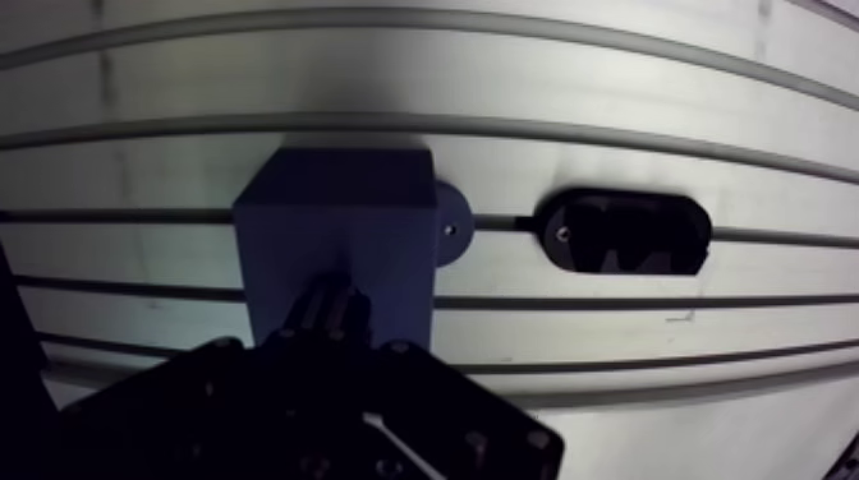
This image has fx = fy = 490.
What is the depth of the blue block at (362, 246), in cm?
18.2
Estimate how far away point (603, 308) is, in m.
0.281
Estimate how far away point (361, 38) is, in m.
0.204
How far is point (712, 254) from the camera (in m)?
0.262
